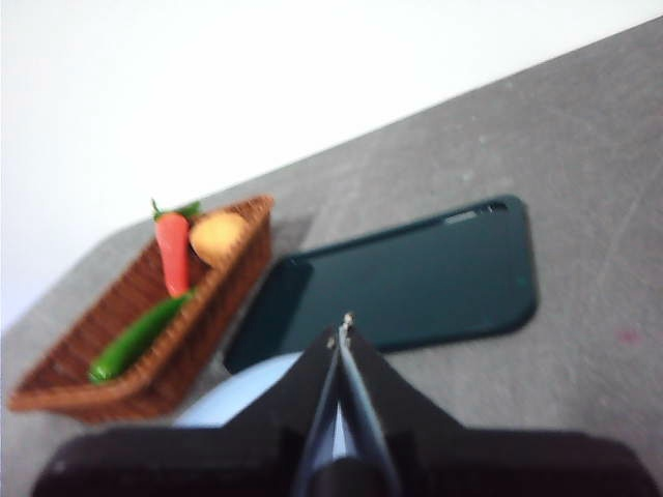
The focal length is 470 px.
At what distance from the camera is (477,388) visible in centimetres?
27.9

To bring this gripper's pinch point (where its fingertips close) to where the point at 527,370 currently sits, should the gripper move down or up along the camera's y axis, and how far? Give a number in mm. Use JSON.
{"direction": "down", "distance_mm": 42}

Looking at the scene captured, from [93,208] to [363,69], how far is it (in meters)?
0.635

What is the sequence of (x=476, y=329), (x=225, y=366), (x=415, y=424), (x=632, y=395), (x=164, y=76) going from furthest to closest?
(x=164, y=76) → (x=225, y=366) → (x=476, y=329) → (x=632, y=395) → (x=415, y=424)

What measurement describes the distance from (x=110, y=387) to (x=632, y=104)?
522mm

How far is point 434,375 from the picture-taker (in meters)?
0.302

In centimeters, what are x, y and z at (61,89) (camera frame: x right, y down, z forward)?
(-48.9, -27.7, 82.4)

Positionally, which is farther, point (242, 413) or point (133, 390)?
point (133, 390)

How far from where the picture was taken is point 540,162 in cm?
44.5

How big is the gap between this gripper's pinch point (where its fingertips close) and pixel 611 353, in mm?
202

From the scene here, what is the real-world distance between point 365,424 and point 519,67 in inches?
26.99

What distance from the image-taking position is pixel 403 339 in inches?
13.07

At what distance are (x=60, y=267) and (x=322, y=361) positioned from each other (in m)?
1.118

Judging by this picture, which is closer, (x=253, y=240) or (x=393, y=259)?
(x=393, y=259)

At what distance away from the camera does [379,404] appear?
0.285 ft

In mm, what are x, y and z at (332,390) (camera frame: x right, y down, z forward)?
(-2, 33, 106)

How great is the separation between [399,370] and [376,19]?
0.529m

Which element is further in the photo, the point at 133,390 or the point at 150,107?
the point at 150,107

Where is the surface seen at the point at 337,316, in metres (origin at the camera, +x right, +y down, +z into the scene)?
(-0.002, 0.059, 0.394)

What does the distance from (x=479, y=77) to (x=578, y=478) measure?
0.704 m

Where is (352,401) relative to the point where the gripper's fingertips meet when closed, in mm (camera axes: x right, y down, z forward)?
(2, 4, -20)

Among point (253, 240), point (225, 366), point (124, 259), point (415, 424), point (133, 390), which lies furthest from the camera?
point (124, 259)

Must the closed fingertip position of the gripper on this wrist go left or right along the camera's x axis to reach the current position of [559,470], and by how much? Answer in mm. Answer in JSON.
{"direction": "right", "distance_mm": 24}

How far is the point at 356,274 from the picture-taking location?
43.0cm

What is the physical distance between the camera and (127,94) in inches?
31.78

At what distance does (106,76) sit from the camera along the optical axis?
0.793 metres

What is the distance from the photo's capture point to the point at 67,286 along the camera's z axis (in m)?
0.879
